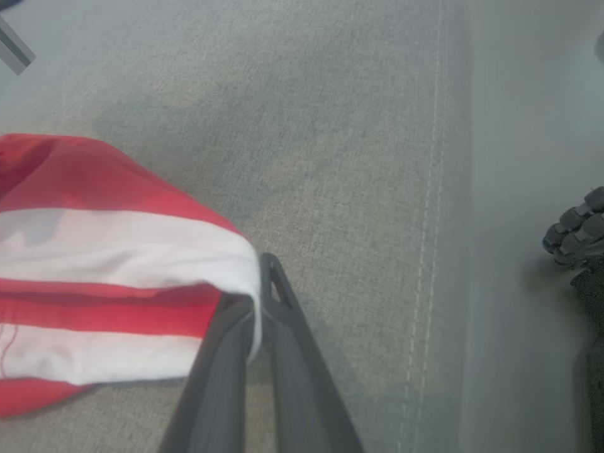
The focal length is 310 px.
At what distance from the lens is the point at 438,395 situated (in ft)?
0.385

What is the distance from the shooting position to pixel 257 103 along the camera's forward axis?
193mm

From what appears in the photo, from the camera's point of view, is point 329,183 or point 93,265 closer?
point 93,265

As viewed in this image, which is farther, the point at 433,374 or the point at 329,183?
the point at 329,183

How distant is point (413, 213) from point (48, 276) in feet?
0.502

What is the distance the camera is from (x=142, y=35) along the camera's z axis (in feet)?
0.910

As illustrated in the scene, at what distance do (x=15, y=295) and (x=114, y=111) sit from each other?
155 mm

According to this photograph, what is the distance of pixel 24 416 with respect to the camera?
0.365 ft

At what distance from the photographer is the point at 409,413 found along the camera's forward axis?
114mm

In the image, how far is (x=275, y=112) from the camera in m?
0.187

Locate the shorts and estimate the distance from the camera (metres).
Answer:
(50, 251), 0.105 metres

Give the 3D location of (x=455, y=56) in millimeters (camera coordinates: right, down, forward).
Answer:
(98, -110, 207)

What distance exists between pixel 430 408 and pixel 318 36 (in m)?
0.236

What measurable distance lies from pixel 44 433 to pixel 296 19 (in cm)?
30.1

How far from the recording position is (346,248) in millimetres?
144

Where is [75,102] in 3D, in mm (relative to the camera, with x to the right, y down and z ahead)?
(-184, -101, 225)

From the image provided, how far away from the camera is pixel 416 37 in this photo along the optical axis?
0.219 metres

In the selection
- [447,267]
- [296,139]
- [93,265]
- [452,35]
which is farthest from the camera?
[452,35]
